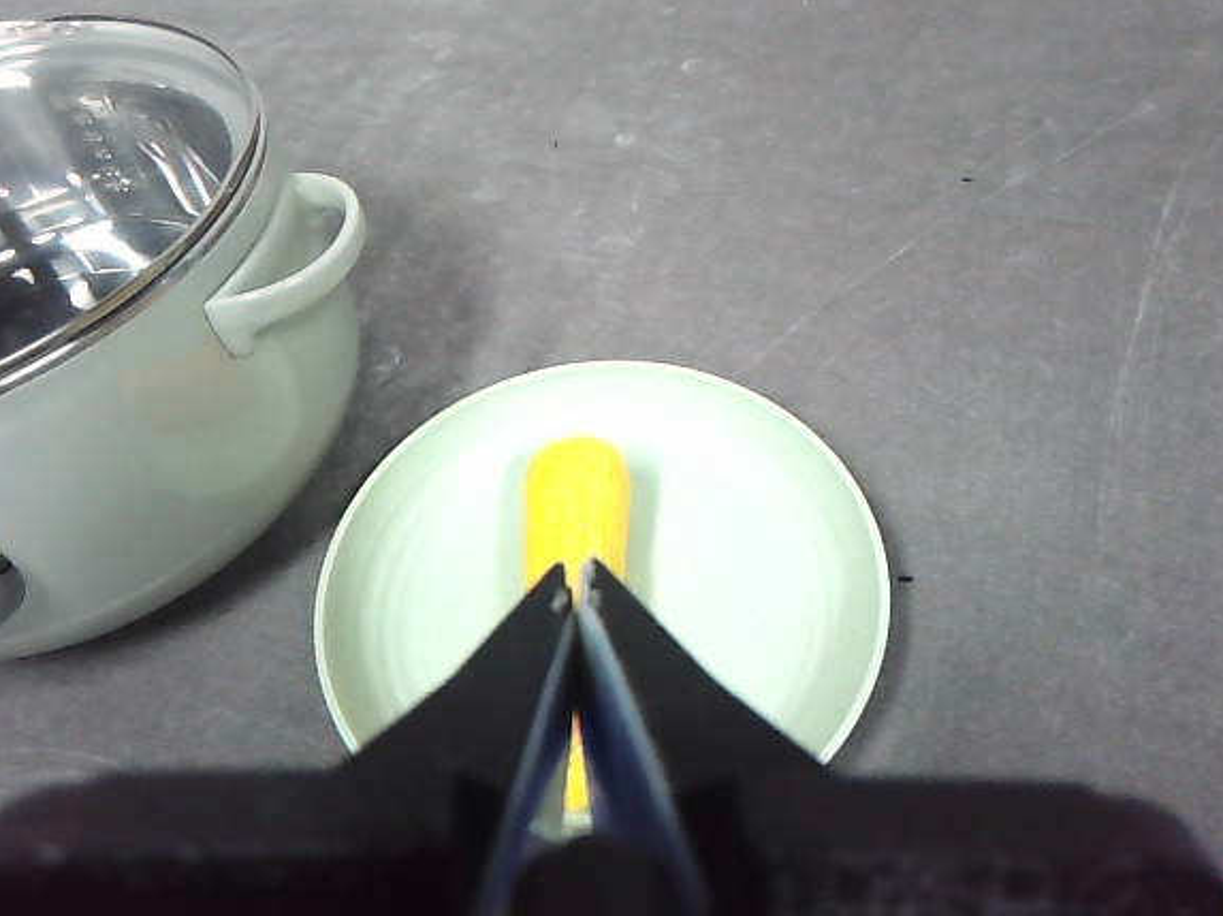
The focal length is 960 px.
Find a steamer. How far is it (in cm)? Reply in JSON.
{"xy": [112, 447], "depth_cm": 30.0}
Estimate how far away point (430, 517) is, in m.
0.381
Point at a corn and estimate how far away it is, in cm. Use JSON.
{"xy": [579, 500], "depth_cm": 34.0}
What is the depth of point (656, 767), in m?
0.080
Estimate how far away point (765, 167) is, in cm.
52.0
